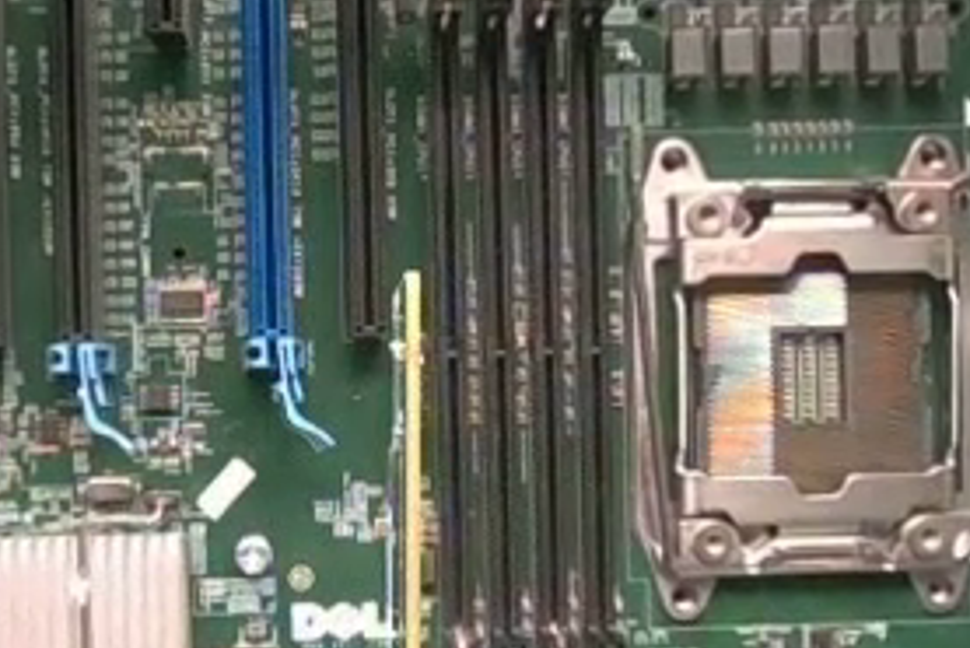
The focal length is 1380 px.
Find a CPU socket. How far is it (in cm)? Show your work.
Position in the image: (800, 309)
Edges: (804, 180), (815, 575)
Size in pixels = √((815 − 804)² + (575 − 180)²) = 395 px
Physical size ≈ 8.6 cm
Distance = focal length × physical size ÷ size in pixels = 1380 × 8.6 ÷ 395 = 30.0 cm
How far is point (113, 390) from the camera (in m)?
0.302
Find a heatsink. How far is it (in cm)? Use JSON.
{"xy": [78, 607], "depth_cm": 29.6}
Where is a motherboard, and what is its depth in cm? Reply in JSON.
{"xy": [632, 50], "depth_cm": 30.1}
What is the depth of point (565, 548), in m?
0.299
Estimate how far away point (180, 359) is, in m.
0.302
